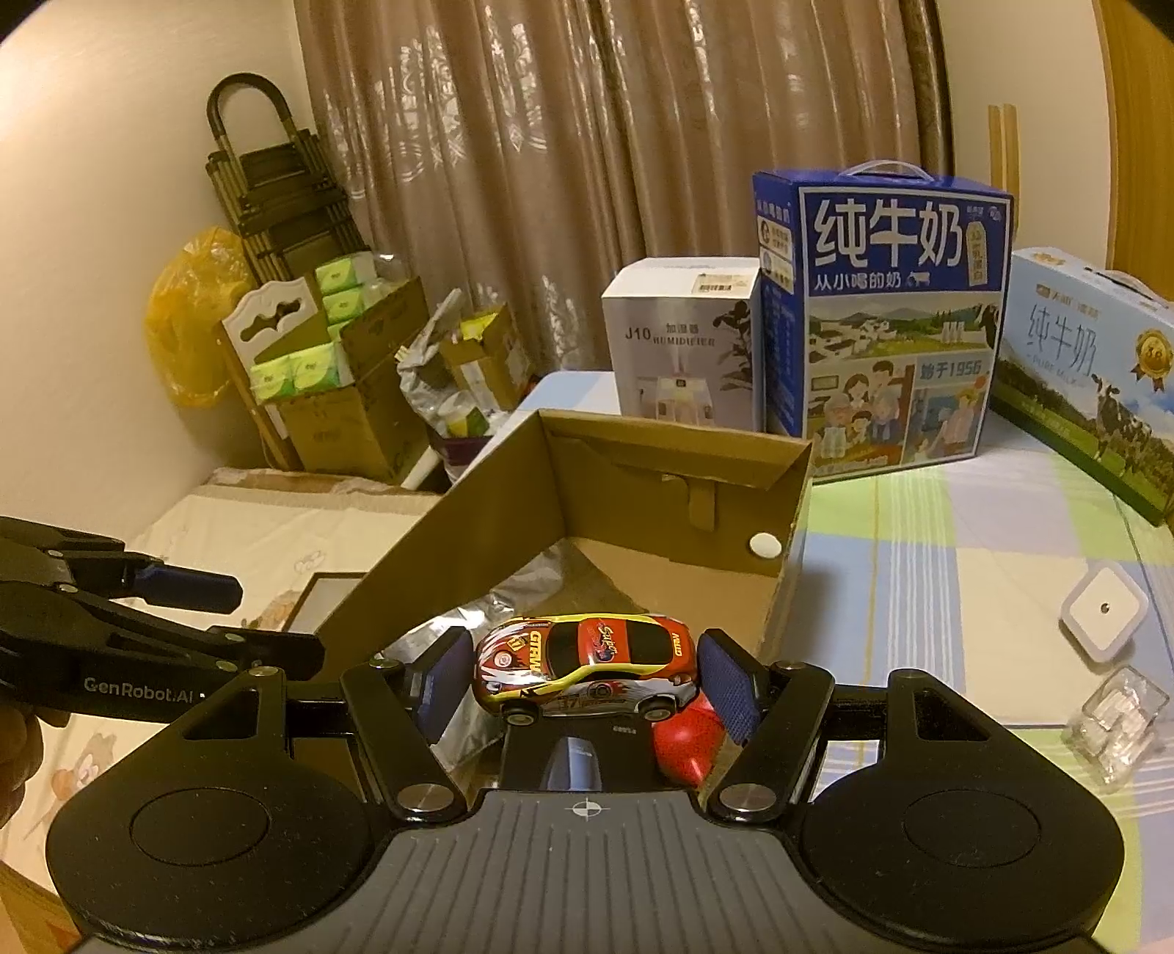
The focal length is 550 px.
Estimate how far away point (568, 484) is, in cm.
45.0
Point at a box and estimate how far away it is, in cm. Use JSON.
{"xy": [882, 273], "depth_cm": 36.0}
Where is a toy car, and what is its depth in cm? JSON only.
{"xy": [552, 664], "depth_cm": 12.7}
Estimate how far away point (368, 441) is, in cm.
113.1
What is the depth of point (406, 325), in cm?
122.6
